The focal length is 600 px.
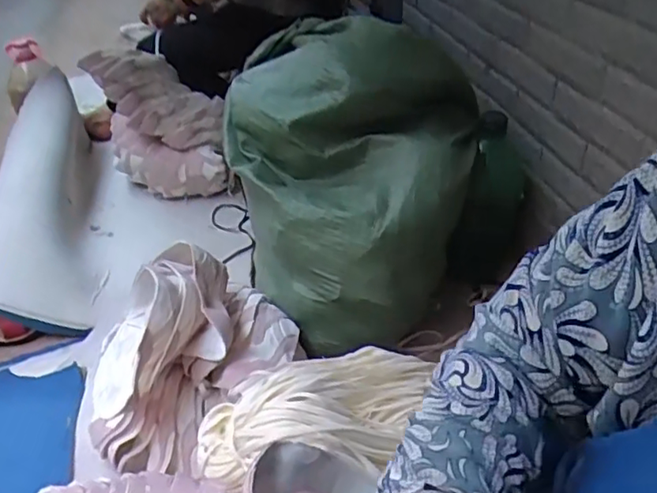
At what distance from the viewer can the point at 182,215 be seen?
1.58m

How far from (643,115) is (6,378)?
3.836ft

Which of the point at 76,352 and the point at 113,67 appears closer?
the point at 76,352

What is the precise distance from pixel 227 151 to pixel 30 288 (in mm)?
610

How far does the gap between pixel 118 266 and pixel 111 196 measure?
0.33 metres

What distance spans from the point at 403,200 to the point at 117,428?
0.57 meters

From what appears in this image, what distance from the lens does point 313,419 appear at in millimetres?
661

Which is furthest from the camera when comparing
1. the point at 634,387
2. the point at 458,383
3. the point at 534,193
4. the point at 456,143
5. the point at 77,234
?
the point at 77,234

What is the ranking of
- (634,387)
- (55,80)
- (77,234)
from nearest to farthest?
(634,387) → (77,234) → (55,80)

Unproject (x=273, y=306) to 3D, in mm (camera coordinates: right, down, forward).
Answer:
(-94, 102, 1029)

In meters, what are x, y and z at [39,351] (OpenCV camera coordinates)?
(-0.570, 0.208, 1.184)

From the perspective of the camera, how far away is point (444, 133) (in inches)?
42.99

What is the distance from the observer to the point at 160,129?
63.35 inches

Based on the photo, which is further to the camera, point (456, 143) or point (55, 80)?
point (55, 80)

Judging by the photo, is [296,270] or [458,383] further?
[296,270]

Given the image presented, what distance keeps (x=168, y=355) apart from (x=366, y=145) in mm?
474

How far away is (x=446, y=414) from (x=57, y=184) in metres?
1.42

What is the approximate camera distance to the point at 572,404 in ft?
1.08

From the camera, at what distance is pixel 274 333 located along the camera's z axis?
3.129ft

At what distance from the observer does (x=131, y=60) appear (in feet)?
4.90

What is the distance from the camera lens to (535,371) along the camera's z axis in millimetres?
324

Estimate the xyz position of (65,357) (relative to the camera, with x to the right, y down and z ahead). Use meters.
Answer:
(-0.506, 0.213, 1.155)

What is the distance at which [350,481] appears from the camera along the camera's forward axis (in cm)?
64.9
